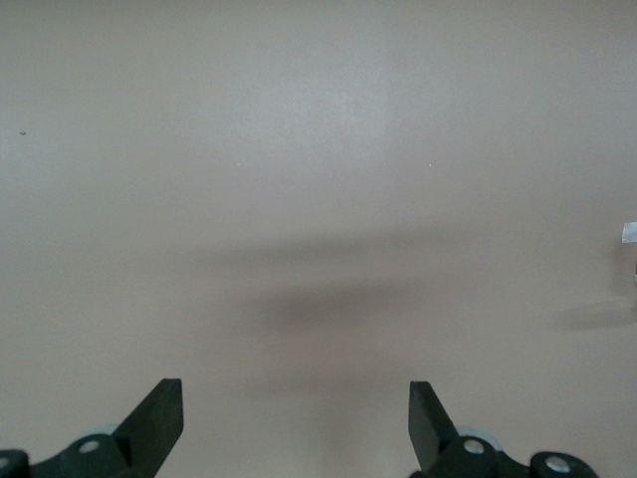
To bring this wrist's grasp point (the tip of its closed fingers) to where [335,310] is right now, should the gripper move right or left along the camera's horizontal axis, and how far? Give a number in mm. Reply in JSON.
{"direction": "right", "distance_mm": 32}

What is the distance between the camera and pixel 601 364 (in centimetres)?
60.0

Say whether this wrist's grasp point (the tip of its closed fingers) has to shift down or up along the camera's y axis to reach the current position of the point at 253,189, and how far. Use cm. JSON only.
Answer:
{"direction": "up", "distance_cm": 13.8}

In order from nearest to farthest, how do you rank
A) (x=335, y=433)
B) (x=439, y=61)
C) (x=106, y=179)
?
(x=439, y=61) < (x=106, y=179) < (x=335, y=433)

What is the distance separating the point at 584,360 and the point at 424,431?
2.026 ft

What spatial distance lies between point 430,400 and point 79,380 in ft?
2.170

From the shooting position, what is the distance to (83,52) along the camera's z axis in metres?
0.515

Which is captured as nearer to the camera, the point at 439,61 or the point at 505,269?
the point at 439,61

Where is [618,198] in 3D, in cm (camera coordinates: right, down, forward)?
(42.7, -6.4, 54.9)

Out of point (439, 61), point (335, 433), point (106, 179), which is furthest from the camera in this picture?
point (335, 433)

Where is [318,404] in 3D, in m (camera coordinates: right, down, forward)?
(-0.004, 0.258, 0.615)

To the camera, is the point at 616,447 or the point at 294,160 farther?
the point at 616,447

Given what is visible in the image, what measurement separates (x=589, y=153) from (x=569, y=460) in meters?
0.571

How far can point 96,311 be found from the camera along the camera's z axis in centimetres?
58.7

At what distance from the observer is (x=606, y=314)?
0.584 meters

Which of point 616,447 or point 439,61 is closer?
point 439,61

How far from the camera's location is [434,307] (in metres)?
0.582

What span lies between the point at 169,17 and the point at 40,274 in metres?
0.417

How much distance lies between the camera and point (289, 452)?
63.3cm

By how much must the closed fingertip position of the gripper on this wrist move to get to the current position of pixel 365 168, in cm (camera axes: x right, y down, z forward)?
(7.2, -16.7, 37.8)

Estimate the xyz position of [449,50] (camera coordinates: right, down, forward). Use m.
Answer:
(0.170, -0.257, 0.511)

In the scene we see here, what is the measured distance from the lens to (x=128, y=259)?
1.871 ft

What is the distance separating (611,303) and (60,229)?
83.2 centimetres

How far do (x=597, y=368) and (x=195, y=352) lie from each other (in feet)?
2.070

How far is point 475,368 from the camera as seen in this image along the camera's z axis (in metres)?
0.601

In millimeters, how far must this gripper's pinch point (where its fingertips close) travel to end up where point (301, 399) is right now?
487

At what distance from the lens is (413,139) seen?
53.4 centimetres
